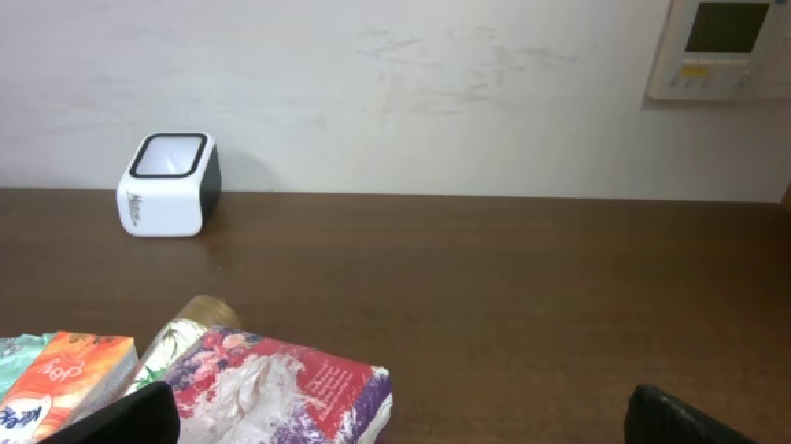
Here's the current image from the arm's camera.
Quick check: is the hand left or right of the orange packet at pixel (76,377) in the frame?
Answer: right
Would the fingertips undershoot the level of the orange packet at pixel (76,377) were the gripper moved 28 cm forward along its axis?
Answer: no
